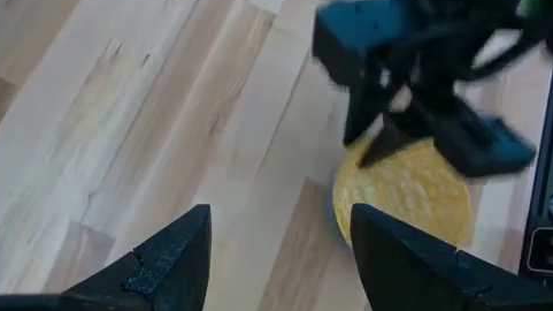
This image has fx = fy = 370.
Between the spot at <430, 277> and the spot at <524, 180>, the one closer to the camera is the spot at <430, 277>.
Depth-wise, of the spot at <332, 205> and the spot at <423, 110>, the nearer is the spot at <423, 110>.
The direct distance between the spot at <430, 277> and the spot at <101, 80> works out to 33.2cm.
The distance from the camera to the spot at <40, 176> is 29.5cm.
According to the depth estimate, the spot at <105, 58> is 33.4cm from the camera.
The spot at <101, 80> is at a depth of 32.8cm.
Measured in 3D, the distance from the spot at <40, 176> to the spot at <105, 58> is 12.1cm.
